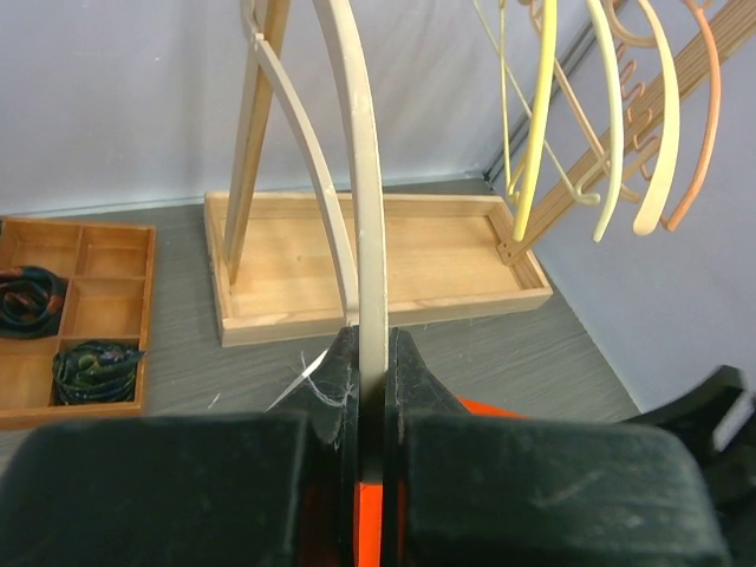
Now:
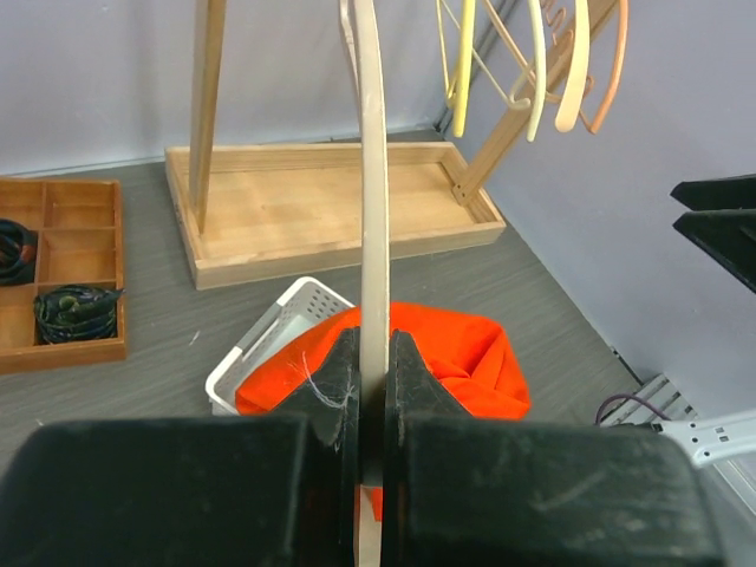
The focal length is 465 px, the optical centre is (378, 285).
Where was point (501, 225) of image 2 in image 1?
[548, 291]
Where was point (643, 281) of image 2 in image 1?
[701, 369]
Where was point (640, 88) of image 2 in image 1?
[716, 162]
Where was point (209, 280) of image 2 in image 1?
[236, 338]
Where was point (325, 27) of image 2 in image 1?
[379, 78]
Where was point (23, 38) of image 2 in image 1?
[75, 86]
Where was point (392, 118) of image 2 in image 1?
[440, 164]
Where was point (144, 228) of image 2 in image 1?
[176, 275]
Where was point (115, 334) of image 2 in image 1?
[131, 397]
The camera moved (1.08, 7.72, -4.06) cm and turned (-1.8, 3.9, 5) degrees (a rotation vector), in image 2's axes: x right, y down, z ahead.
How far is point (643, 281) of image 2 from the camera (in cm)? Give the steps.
Same point in image 1: (701, 369)
Lens distortion: small
Corrected for the turn = (701, 369) rotated by (1.8, -3.9, -5) degrees = (660, 325)
Shift in y = 325 - 281 = 44 px
Pixels from centre = 325 - 285 = 40 px
Depth = (focal length * move down - pixels from centre * move ahead) / shift = (465 * 7.72 - 40 * (-4.06)) / 44 = (3589.8 - (-162.4)) / 44 = 3752.2 / 44 = 85.3 cm
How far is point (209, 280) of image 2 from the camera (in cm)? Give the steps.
Same point in image 1: (236, 338)
Lens distortion: small
Corrected for the turn = (236, 338) rotated by (1.8, -3.9, -5) degrees = (206, 338)
Shift in y = 338 - 280 = 58 px
Pixels from centre = 338 - 285 = 53 px
Depth = (focal length * move down - pixels from centre * move ahead) / shift = (465 * 7.72 - 53 * (-4.06)) / 58 = (3589.8 - (-215.18)) / 58 = 3804.98 / 58 = 65.6 cm
